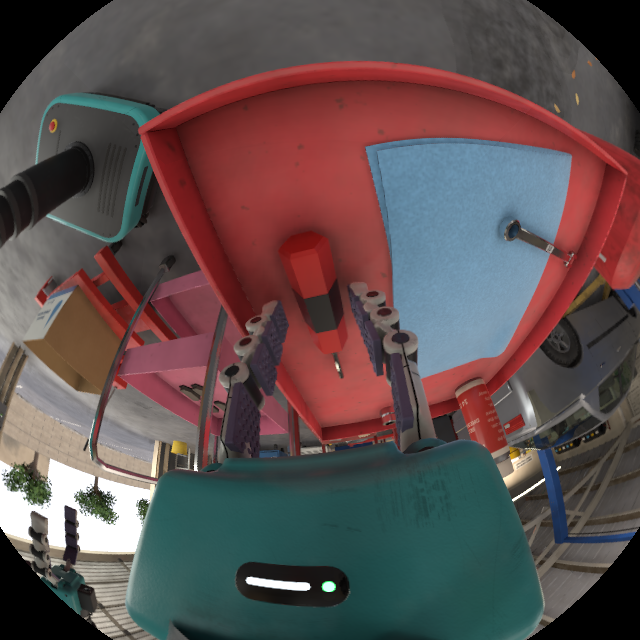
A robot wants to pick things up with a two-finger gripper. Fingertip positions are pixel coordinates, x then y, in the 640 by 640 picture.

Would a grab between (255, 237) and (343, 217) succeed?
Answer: No

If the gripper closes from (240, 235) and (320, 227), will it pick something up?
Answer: No

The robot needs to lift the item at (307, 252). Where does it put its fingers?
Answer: [[283, 301], [354, 286]]

